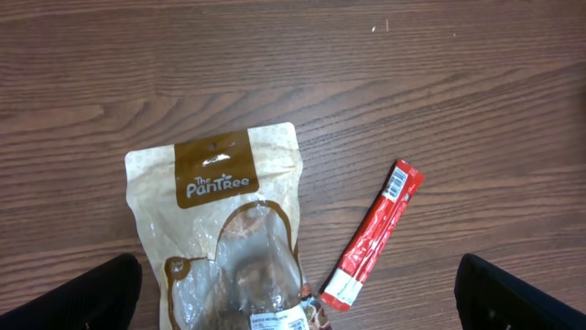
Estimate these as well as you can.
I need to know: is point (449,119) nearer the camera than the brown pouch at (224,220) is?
nope
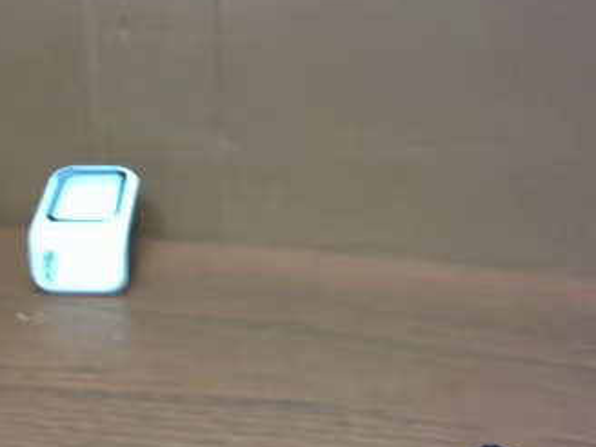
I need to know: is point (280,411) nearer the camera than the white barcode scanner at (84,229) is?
yep
